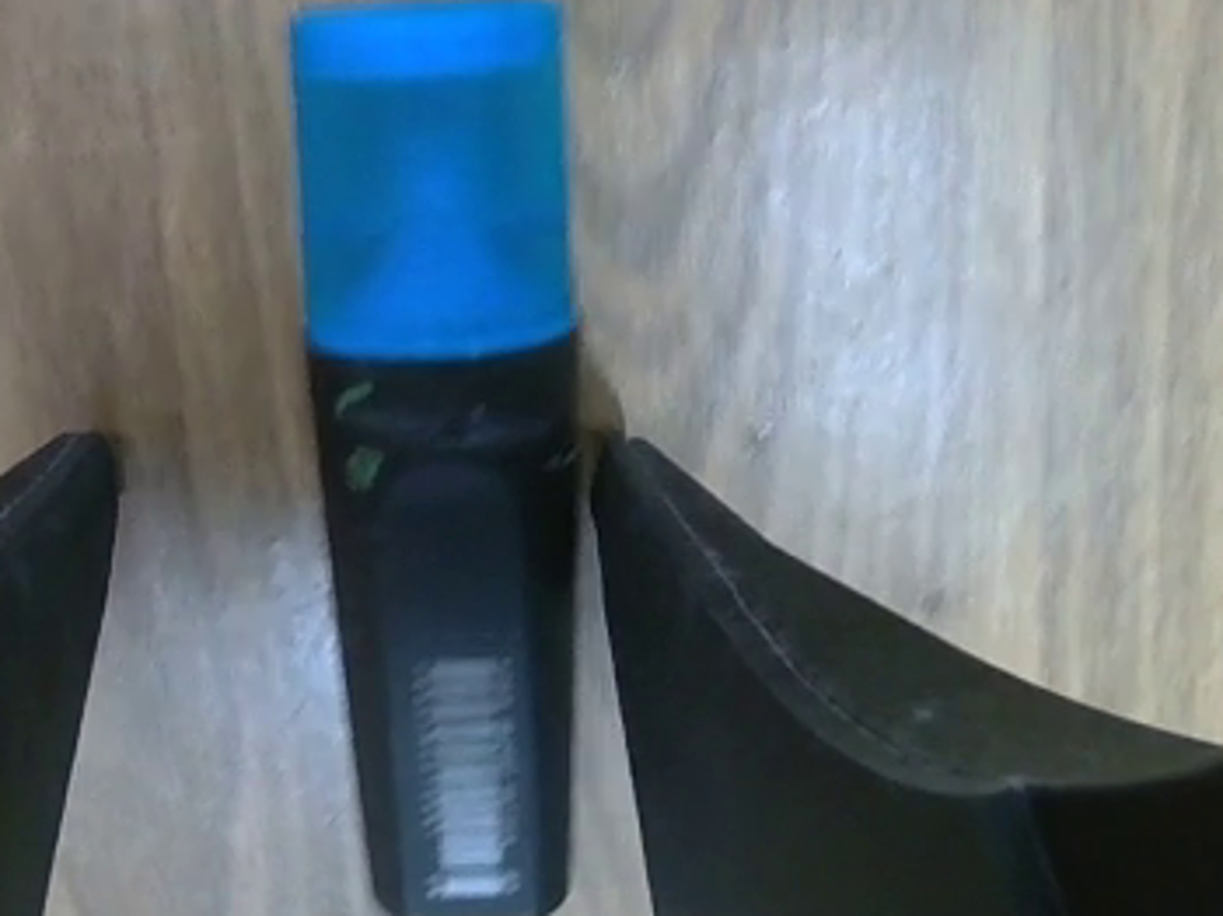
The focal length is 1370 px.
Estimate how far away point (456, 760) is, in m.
0.151
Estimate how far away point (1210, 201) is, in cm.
14.3
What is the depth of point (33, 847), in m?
0.118
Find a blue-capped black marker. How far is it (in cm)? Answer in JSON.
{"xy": [428, 103], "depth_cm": 12.7}
